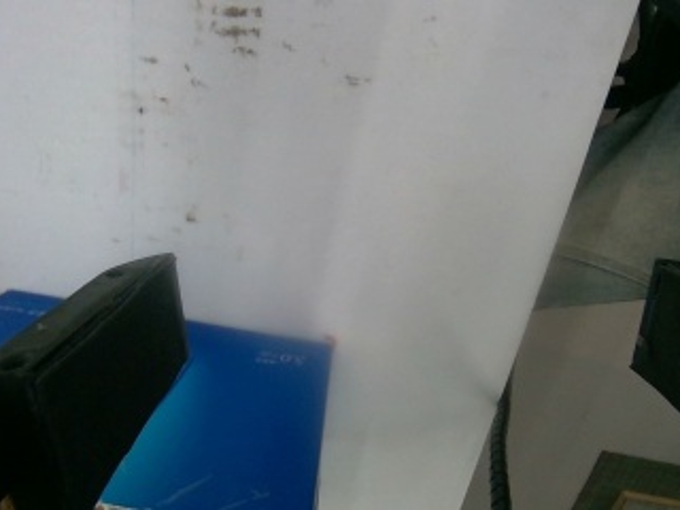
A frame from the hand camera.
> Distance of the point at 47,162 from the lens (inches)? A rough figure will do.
12 in
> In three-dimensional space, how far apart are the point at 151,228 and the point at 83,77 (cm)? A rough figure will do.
10 cm
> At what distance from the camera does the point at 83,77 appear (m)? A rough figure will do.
0.30 m
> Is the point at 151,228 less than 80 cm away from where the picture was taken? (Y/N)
Y
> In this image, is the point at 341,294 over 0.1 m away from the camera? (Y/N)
Y
